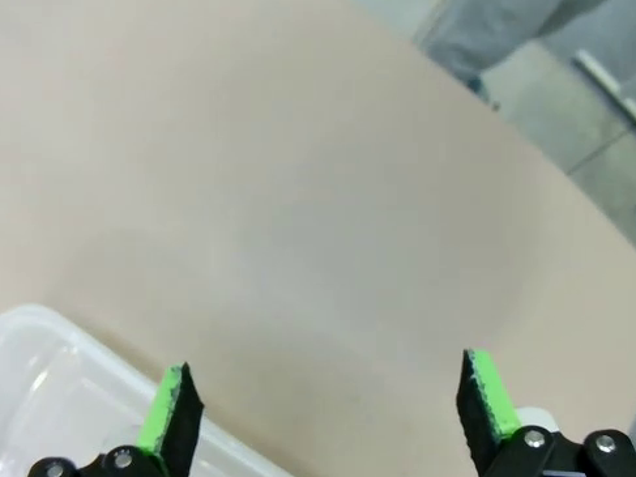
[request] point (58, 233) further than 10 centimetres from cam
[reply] yes
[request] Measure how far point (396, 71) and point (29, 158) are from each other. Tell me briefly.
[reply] The estimated distance from point (29, 158) to point (396, 71) is 35.0 centimetres.
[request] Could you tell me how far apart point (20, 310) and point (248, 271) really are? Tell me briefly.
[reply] The real-world distance between point (20, 310) and point (248, 271) is approximately 19.8 centimetres.
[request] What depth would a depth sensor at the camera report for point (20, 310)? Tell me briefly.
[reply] From the lens, point (20, 310) is about 33.6 centimetres away.
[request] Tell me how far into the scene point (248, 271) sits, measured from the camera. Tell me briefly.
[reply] Point (248, 271) is at a depth of 37.8 centimetres.
